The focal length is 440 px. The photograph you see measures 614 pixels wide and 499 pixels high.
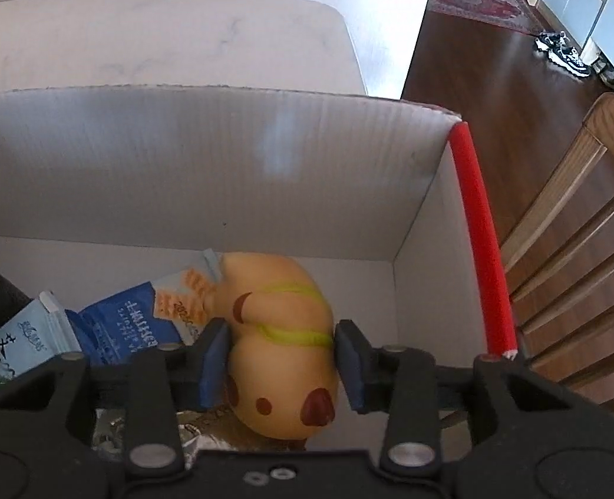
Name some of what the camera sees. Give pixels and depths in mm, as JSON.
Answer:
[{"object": "box", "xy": [176, 155], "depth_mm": 176}, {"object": "light-blue carton", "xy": [11, 349], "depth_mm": 162}, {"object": "yellow toy pig", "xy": [279, 343], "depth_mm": 131}, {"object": "white marble table", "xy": [117, 43], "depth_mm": 343}]

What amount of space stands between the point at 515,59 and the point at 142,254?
213.7 cm

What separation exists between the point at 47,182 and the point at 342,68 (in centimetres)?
25.2

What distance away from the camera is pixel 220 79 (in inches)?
12.67

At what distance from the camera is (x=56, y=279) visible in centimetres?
21.6

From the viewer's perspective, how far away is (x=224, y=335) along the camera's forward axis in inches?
5.06

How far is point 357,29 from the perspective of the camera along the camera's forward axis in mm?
1088

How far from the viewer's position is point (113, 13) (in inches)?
14.59

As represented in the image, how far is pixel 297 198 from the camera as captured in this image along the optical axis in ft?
0.65

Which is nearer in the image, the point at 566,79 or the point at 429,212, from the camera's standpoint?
the point at 429,212

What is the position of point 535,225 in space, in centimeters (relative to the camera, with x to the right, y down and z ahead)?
(31.0, -2.9, 53.7)

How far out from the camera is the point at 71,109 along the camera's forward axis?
0.15 metres

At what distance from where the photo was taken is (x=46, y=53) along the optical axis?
1.085 ft

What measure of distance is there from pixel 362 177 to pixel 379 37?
1.09m

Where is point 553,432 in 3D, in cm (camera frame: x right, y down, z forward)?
(3.9, 2.9, 5.7)

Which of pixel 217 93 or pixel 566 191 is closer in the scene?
pixel 217 93

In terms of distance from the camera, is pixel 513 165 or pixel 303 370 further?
pixel 513 165

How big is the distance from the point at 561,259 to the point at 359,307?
40.8cm
